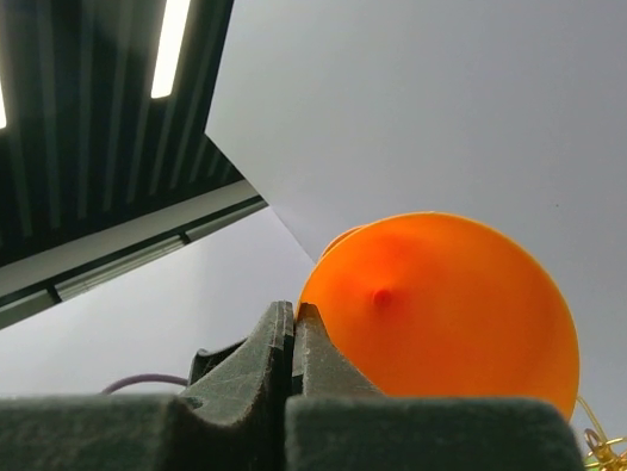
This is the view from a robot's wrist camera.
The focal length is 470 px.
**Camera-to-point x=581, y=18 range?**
Point x=581, y=18 lies at roughly 0.56 m from the camera.

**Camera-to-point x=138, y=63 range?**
Point x=138, y=63 lies at roughly 2.38 m from the camera.

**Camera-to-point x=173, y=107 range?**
Point x=173, y=107 lies at roughly 2.78 m from the camera.

